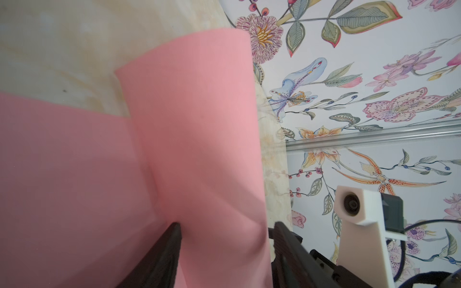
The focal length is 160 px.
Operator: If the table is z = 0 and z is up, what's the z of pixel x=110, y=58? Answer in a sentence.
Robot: Relative to the table, the height of pixel x=110, y=58 is 0 mm.
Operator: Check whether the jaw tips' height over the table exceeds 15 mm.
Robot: yes
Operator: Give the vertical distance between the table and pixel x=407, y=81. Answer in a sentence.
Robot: Relative to the table, the height of pixel x=407, y=81 is 279 mm.
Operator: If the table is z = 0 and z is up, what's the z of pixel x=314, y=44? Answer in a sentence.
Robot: Pixel x=314, y=44 is 111 mm above the table.
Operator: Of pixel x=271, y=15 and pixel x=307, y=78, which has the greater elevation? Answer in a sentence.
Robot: The one that's higher is pixel x=307, y=78.
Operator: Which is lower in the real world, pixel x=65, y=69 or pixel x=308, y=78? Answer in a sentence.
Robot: Of pixel x=65, y=69 and pixel x=308, y=78, pixel x=65, y=69 is lower.
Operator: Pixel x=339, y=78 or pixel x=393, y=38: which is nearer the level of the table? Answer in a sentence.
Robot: Of pixel x=339, y=78 and pixel x=393, y=38, pixel x=339, y=78 is lower.
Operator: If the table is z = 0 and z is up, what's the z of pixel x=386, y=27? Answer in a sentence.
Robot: Measured up from the table, pixel x=386, y=27 is at 207 mm.
